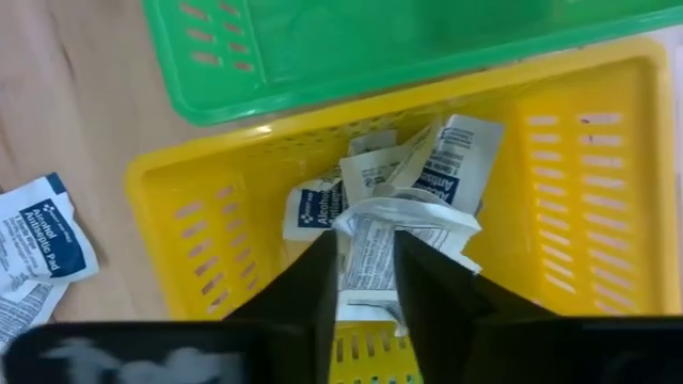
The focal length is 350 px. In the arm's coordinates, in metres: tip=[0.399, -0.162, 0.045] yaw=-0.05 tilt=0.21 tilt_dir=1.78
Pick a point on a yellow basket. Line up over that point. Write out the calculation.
Yellow basket: pixel (598, 192)
Where the gripper would land: (371, 233)
Offset right in the image ≈ 0.078 m
Offset up in the image ≈ 0.016 m
Image right, in the arm's axes = (cos(yaw), sin(yaw)) = (cos(-0.05), sin(-0.05)) = (0.999, -0.050)
Image up, in the arm's axes = (-sin(yaw), cos(yaw)) = (0.050, 0.999)
Move = offset right * image right + offset up * image up = 0.078 * (0.999, -0.050) + 0.016 * (0.050, 0.999) = (0.079, 0.012) m
Target = tip + move = (0.399, -0.162) + (0.079, 0.012) = (0.478, -0.150) m
Distance to move = sqrt(0.079^2 + 0.012^2) = 0.080 m
Lined up to begin with (within 0.02 m)? 0.080 >= 0.02, so no
